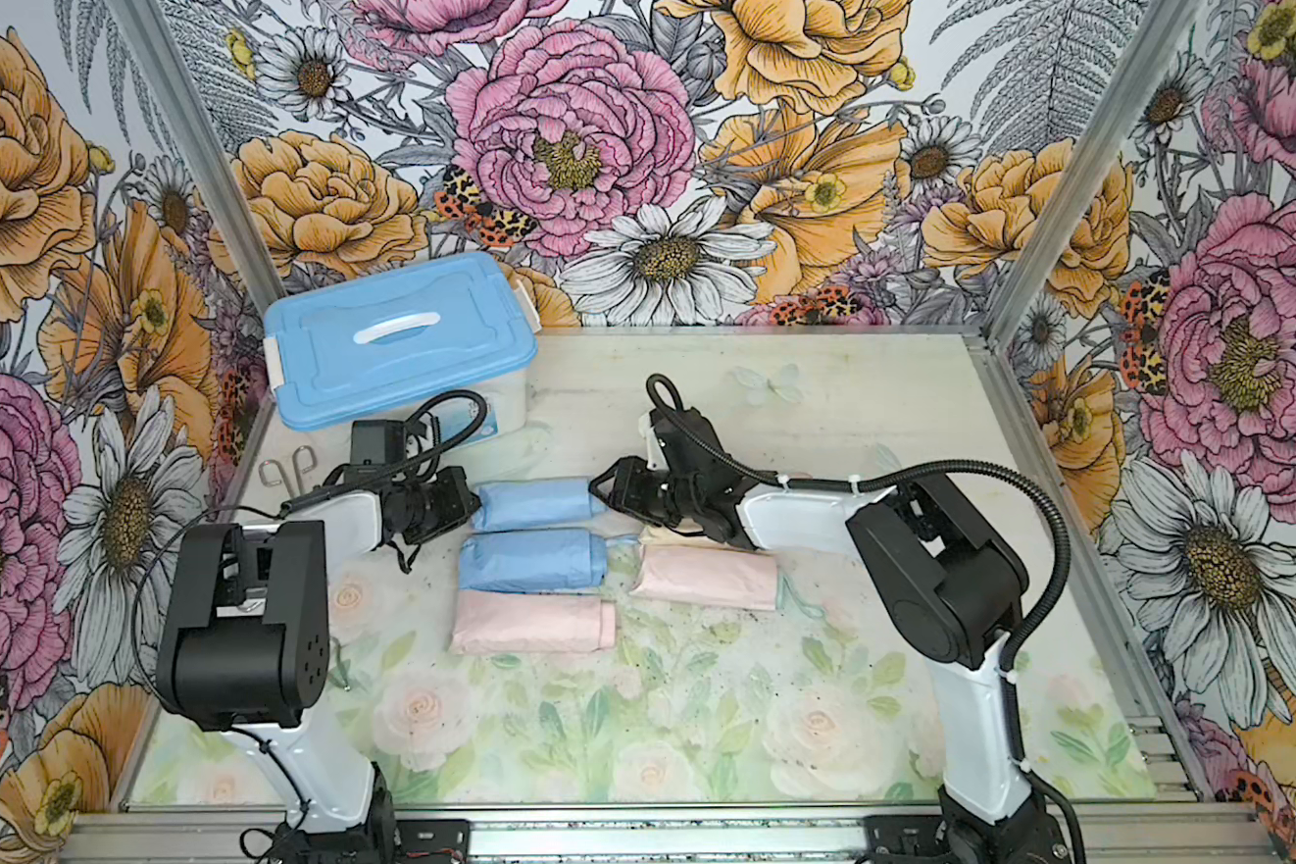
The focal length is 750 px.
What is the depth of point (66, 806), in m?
0.77
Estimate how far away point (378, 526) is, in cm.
71.4
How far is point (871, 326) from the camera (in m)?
1.29
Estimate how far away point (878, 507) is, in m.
0.58
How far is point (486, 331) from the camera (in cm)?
99.5
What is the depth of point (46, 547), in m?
0.74
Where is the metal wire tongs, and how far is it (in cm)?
(302, 446), 107.9 cm
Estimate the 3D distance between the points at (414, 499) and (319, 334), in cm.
29.9
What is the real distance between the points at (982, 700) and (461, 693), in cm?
55.7
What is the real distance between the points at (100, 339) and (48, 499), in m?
0.18
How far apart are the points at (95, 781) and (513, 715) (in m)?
0.46
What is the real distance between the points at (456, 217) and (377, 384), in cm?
31.7
